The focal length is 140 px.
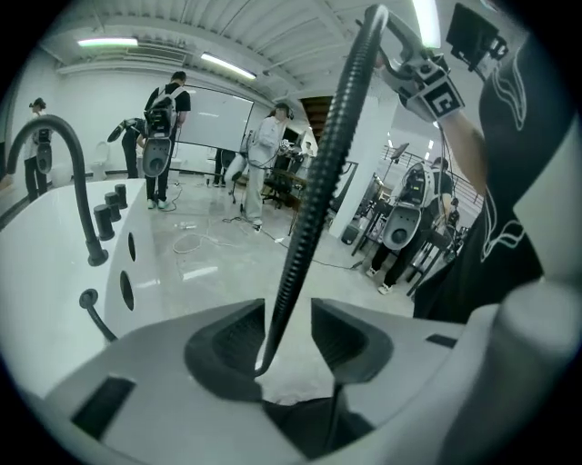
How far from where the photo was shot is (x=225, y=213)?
1736mm

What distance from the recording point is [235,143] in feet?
6.143

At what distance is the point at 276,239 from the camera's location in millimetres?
1588

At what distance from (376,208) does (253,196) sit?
1557 mm

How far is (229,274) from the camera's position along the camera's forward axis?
0.926 m

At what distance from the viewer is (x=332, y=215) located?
242.0 cm

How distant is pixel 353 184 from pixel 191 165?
3.749 meters

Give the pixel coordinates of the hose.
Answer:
(311,200)

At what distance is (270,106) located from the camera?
3123mm

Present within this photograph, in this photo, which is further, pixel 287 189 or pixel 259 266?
pixel 287 189

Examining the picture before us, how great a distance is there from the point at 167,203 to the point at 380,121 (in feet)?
10.679

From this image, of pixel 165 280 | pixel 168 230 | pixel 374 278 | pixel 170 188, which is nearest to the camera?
pixel 165 280

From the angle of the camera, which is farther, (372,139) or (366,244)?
(366,244)

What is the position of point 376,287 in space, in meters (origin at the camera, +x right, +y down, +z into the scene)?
(1.020, 0.635, 1.365)

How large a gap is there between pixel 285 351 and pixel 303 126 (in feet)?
18.958

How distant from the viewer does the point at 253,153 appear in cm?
145.4

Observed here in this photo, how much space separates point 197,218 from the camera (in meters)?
1.410

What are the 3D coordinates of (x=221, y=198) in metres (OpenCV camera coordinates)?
(-1.146, -0.586, 2.165)
